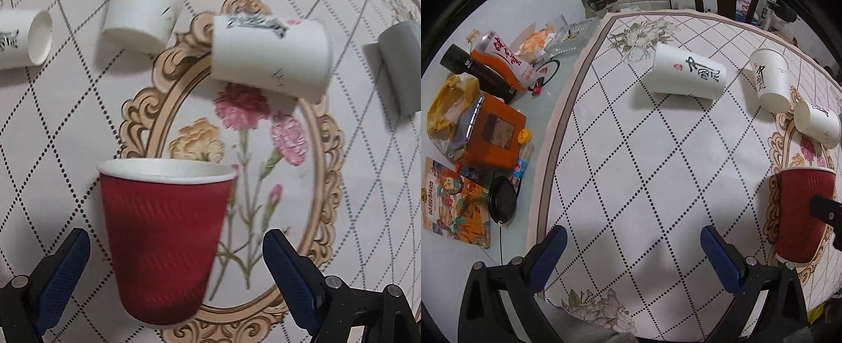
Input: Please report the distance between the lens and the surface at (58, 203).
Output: About 18.4 centimetres.
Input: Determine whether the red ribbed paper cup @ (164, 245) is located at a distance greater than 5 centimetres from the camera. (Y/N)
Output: Y.
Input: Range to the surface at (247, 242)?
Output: About 21.1 centimetres.
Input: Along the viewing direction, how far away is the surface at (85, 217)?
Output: About 18.8 centimetres.
